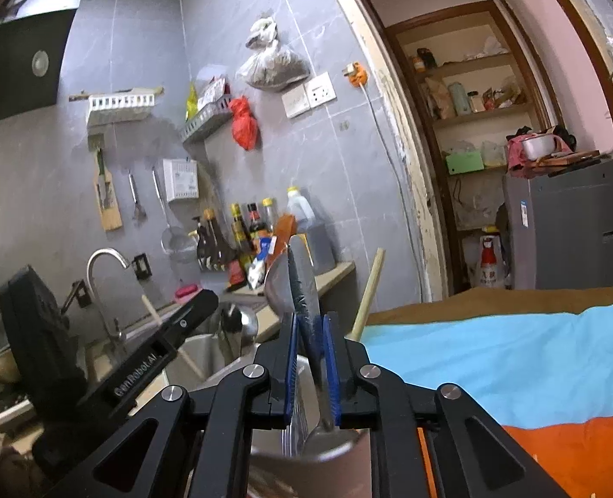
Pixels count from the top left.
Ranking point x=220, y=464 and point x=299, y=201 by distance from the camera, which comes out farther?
Point x=299, y=201, I'd say.
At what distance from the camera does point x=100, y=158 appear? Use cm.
The depth is 65.1 centimeters.
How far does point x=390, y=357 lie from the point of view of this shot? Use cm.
Roughly 27.9 centimeters.
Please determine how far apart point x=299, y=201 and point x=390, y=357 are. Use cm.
My estimate is 53.4 centimeters.
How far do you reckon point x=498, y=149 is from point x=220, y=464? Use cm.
It comes to 198.9 centimeters.
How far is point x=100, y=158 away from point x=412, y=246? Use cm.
Around 101.5 centimeters, point to point.
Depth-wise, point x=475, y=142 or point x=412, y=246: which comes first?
Point x=412, y=246 is the nearer one.
